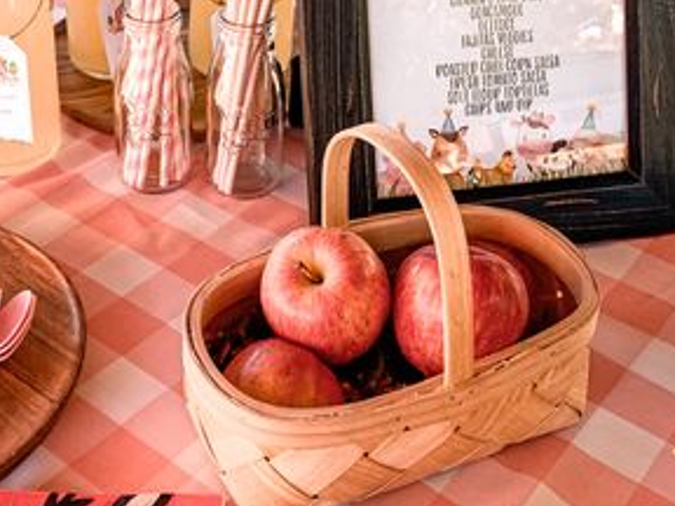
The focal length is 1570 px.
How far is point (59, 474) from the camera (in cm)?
90.9
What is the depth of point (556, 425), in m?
0.928
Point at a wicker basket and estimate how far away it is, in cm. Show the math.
Location: (408, 415)
Endpoints: (221, 467), (577, 251)
Apparent size = √((577 - 221)² + (467 - 251)²) = 416 px
Actual size ≈ 22.5 cm
Distance = focal length × actual size / apparent size = 1570 × 22.5 / 416 = 84.9 cm
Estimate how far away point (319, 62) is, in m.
1.067
